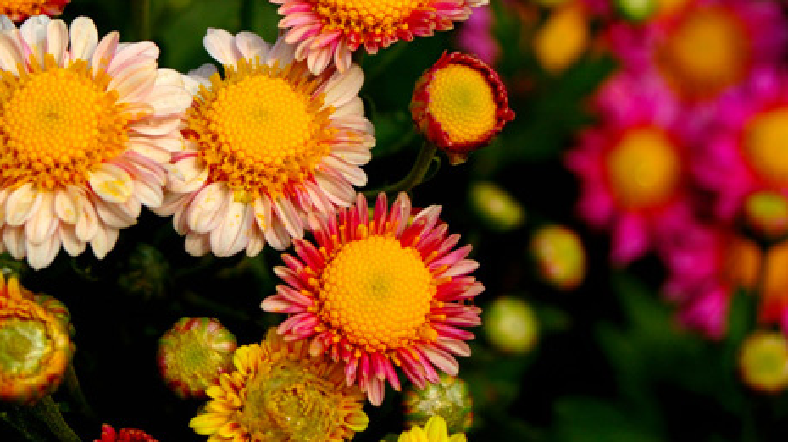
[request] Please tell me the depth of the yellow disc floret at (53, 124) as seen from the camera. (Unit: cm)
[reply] about 24.7 cm
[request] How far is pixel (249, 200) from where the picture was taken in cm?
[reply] about 25.4 cm
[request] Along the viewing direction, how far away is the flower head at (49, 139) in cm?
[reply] about 24.6 cm
